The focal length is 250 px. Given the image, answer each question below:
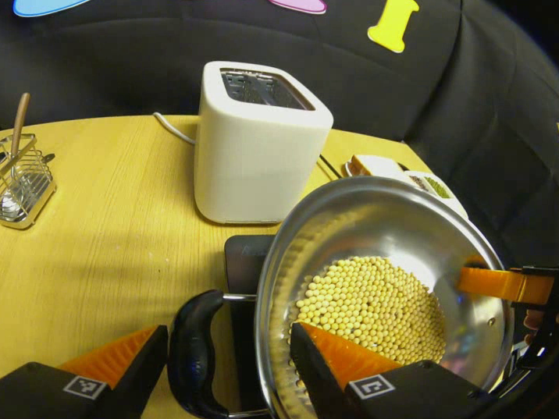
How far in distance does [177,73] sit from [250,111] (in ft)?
1.487

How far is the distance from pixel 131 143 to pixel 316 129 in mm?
329

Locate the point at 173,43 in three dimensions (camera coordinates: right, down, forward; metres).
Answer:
(-0.214, -0.437, 0.418)

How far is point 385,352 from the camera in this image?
0.176 meters

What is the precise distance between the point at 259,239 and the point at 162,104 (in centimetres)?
53.2

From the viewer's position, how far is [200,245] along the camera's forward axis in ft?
0.906

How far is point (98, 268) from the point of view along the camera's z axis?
21.5 centimetres

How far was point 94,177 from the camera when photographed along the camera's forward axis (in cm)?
29.9

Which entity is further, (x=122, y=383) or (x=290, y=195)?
(x=290, y=195)

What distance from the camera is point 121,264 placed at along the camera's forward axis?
0.228 m

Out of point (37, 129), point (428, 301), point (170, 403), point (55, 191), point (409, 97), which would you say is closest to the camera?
point (170, 403)

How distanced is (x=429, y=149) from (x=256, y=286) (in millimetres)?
978

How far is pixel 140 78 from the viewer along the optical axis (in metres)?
0.459

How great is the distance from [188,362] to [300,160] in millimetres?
215

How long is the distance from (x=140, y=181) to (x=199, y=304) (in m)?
0.262

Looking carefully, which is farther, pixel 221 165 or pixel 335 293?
pixel 221 165

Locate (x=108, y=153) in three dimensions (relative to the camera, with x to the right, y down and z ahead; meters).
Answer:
(-0.280, -0.111, 0.342)

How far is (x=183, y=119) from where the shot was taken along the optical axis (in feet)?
1.528

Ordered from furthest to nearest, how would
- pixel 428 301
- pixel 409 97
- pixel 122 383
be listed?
pixel 409 97
pixel 428 301
pixel 122 383

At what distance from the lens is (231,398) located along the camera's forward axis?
15.9 cm

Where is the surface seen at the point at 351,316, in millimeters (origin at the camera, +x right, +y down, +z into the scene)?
(66, 102, 194)

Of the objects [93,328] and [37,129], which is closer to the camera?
[93,328]

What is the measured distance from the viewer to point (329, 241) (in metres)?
0.222
